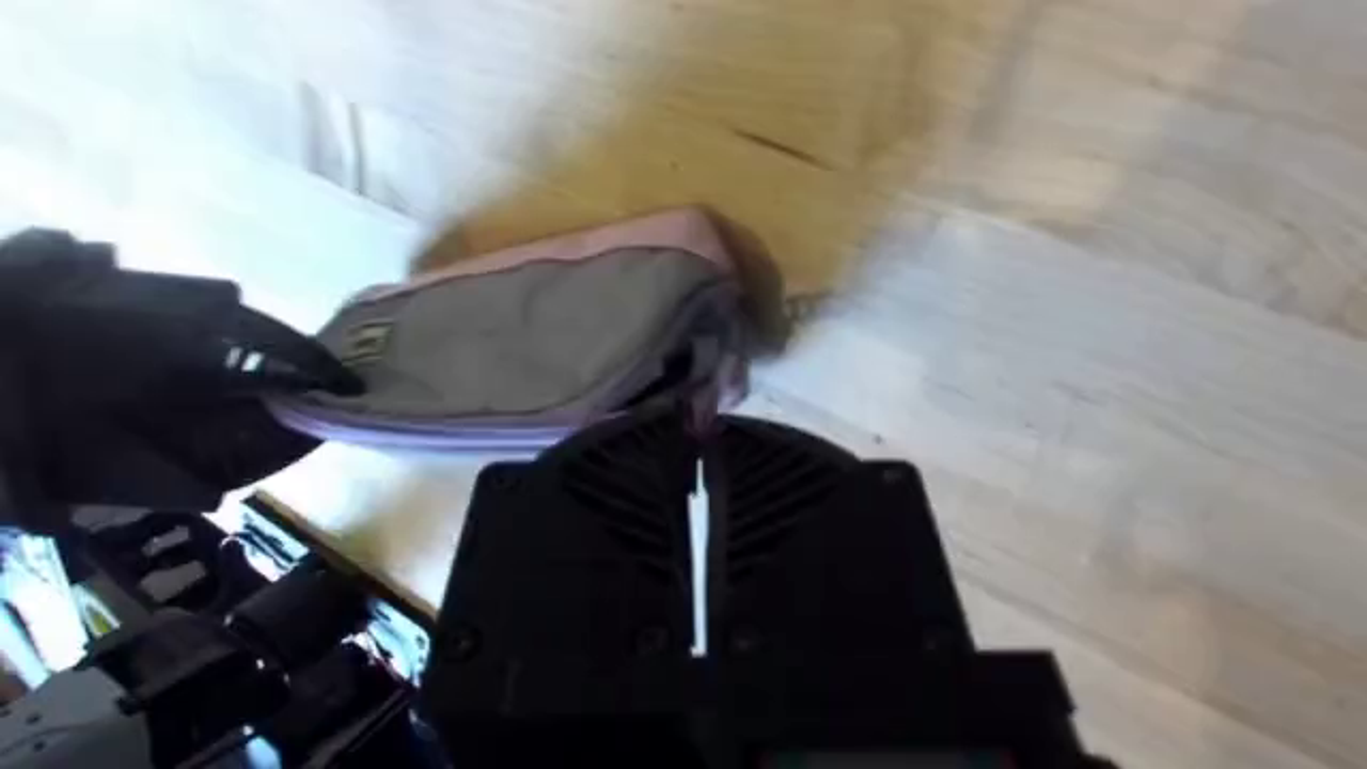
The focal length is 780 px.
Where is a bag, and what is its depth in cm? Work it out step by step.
Position in the image: (577, 327)
Endpoints: (275, 411), (741, 302)
Apparent span = √((741 - 275)² + (411 - 302)²) = 479 px
Actual span ≈ 19.0 cm
Distance from the camera = focal length · actual span / apparent span = 780 · 19.0 / 479 = 30.9 cm
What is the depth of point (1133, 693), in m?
0.288
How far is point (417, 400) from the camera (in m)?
0.301
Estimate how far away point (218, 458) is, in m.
0.310
